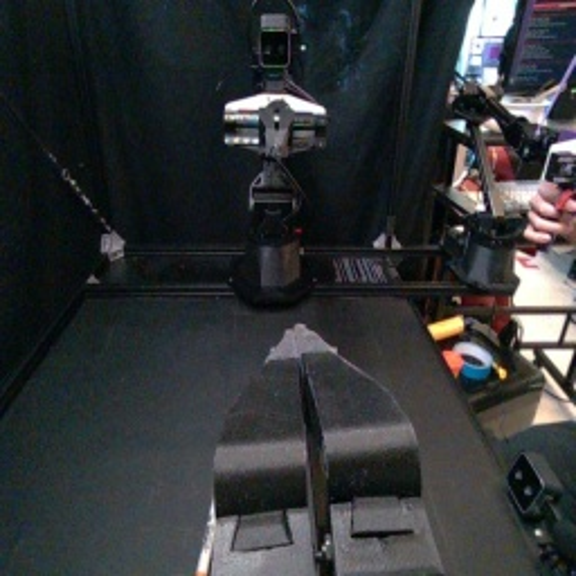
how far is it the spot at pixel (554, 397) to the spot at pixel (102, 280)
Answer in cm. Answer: 157.1 centimetres.
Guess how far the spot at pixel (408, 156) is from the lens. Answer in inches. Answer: 37.3 inches.
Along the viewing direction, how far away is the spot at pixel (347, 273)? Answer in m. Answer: 0.876 metres.
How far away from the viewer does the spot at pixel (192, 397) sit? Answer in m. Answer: 0.558 metres.
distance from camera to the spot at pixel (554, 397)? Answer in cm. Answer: 132.9 centimetres.
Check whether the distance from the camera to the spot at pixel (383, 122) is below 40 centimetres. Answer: No.
